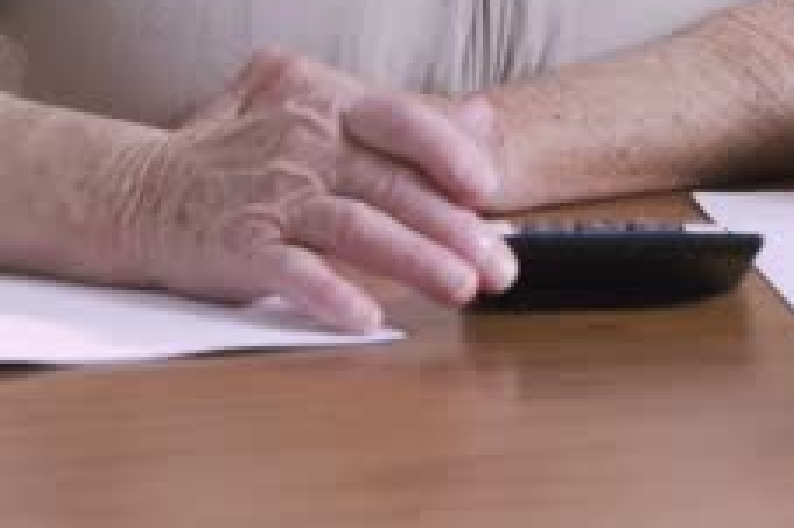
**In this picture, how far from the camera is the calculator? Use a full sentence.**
From the viewpoint of this photo, the calculator is 1.37 metres away.

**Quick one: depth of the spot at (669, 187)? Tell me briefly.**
The depth of the spot at (669, 187) is 1.63 metres.

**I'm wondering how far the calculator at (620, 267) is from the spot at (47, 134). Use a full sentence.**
The direct distance between the spot at (47, 134) and the calculator at (620, 267) works out to 0.23 metres.

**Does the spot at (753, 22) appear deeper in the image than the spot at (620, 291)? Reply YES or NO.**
YES

